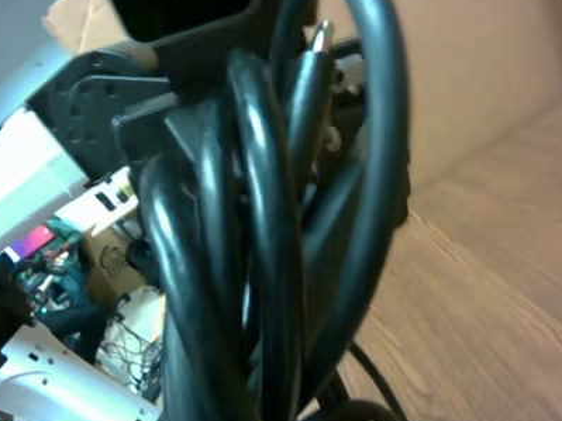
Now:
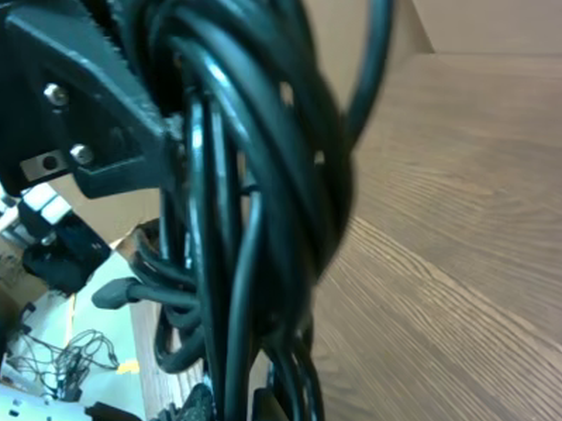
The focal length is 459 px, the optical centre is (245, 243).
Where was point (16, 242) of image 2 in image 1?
[122, 236]
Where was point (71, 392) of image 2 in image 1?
[152, 386]
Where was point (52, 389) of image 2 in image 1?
[137, 379]
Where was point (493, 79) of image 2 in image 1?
out of view
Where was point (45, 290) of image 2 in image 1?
[142, 284]
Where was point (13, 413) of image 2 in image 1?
out of view
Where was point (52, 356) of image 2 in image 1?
[140, 348]
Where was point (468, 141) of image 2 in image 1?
out of view
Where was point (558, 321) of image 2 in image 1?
out of view
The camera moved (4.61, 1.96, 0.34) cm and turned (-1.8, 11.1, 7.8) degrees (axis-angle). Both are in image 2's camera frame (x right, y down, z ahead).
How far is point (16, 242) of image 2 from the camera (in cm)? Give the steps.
In image 1: (122, 236)
Lens distortion: small
Corrected for the turn = (122, 236) rotated by (1.8, -11.1, -7.8) degrees = (20, 245)
Parallax in x = 20 − 16 = 4 px, too small to triangulate
Estimated depth ≈ 357.4 cm
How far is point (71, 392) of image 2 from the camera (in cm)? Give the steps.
In image 1: (152, 386)
Lens distortion: small
Corrected for the turn = (152, 386) rotated by (1.8, -11.1, -7.8) degrees = (77, 396)
Parallax in x = 77 − 71 = 6 px, too small to triangulate
Estimated depth ≈ 271.8 cm
